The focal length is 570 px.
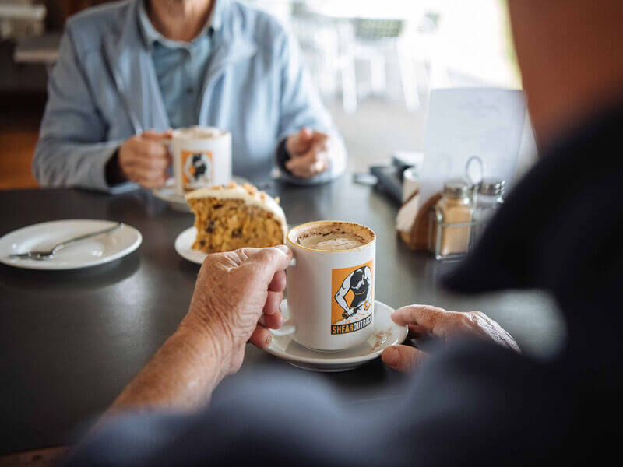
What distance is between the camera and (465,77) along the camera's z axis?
6797 millimetres

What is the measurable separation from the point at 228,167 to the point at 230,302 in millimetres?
688

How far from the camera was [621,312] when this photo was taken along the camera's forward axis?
0.52m

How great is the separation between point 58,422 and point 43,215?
0.77 meters

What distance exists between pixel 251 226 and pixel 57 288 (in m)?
0.35

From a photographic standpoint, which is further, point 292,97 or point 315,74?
point 315,74

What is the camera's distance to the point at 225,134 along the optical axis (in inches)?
52.4

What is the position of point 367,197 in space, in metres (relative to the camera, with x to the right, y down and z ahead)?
(0.14, -0.09, 1.42)

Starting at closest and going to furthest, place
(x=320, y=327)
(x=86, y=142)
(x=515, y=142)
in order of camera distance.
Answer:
(x=320, y=327) → (x=515, y=142) → (x=86, y=142)

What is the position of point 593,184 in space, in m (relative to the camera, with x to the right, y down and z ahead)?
(0.28, -0.05, 0.56)

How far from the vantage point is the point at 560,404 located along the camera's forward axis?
0.52 meters

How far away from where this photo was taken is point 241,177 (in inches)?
69.9

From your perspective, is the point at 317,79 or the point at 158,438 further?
the point at 317,79

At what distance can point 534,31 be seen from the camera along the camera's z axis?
0.47 meters

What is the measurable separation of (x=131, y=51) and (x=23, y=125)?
13.2 ft

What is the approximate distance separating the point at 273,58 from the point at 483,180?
100 cm

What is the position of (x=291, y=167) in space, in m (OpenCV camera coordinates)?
(-0.05, -0.17, 1.48)

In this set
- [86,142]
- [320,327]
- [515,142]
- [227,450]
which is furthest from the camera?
[86,142]

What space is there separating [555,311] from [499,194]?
0.24 metres

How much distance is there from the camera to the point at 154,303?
2.92 ft

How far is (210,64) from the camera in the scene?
1762 millimetres

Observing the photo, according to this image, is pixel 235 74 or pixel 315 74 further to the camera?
pixel 315 74

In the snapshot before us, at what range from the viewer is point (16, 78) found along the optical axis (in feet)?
17.7
